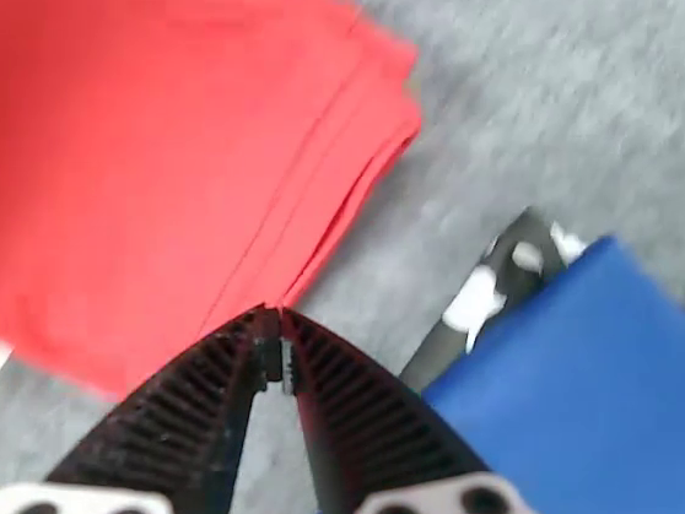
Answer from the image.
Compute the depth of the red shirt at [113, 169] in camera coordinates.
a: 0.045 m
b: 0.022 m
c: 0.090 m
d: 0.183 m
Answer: d
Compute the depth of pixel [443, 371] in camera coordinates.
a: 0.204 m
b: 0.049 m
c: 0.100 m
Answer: a
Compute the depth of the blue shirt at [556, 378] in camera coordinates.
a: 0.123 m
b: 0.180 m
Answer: b
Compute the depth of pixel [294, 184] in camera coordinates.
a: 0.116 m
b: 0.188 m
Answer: b
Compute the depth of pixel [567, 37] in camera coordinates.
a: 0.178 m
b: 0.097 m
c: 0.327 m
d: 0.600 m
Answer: a
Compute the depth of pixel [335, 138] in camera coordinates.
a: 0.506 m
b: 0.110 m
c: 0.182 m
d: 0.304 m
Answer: c
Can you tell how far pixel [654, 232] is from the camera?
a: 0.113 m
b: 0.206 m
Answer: b
